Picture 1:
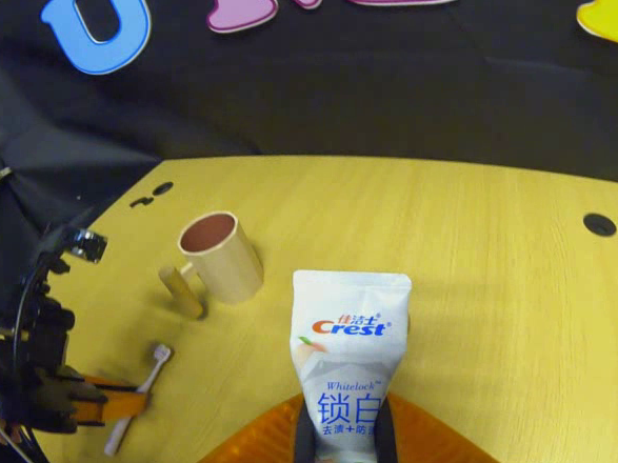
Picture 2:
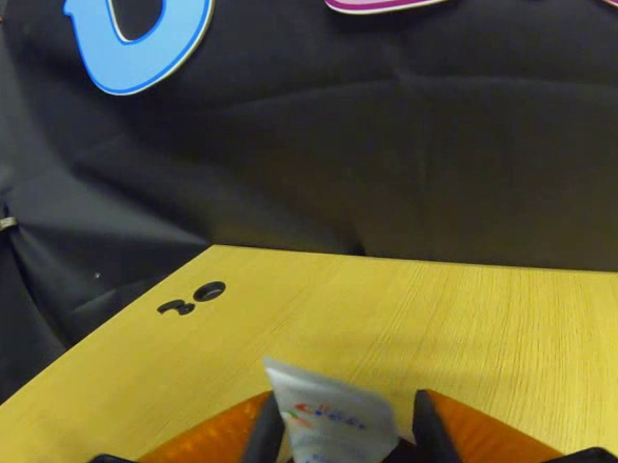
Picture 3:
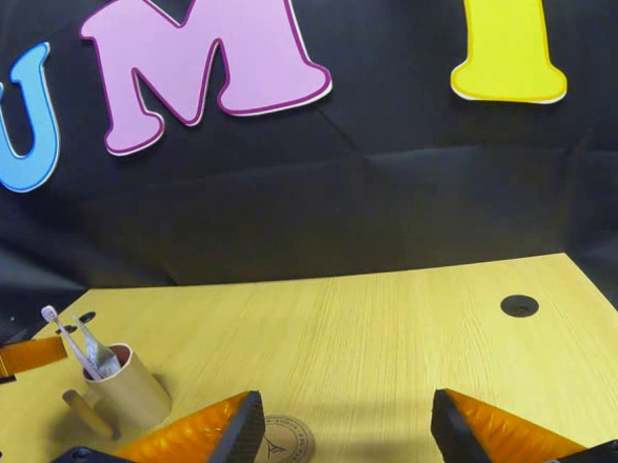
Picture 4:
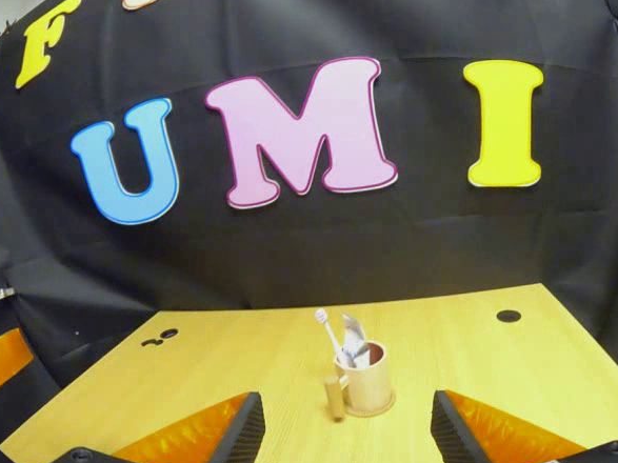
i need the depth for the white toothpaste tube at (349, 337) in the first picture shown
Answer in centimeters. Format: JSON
{"value_cm": 12.4}
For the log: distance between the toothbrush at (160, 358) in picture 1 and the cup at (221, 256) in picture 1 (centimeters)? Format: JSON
{"value_cm": 16.5}
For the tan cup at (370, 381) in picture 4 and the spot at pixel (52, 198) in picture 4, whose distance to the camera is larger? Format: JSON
{"value": "spot at pixel (52, 198) in picture 4"}
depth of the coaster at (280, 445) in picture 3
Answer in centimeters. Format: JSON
{"value_cm": 26.8}
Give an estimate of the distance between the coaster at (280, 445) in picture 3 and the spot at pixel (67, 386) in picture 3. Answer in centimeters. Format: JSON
{"value_cm": 40.7}
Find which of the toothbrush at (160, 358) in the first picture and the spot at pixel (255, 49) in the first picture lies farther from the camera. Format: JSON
{"value": "spot at pixel (255, 49) in the first picture"}
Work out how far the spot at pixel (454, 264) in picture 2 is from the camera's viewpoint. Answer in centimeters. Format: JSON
{"value_cm": 39.3}
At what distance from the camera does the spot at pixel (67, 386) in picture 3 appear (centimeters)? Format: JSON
{"value_cm": 40.2}
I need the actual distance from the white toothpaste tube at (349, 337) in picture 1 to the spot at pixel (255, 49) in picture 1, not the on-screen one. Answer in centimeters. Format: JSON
{"value_cm": 51.4}
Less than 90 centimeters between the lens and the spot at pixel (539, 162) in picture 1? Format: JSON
{"value": true}
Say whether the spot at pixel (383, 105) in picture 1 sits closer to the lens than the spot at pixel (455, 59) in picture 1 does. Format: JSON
{"value": false}
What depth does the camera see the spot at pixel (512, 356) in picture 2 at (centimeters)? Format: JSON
{"value_cm": 23.8}
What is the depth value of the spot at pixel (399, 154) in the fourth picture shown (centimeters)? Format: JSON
{"value_cm": 64.2}
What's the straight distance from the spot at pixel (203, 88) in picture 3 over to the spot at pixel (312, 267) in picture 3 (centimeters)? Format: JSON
{"value_cm": 37.2}
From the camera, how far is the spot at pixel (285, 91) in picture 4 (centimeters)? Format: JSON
{"value_cm": 61.6}
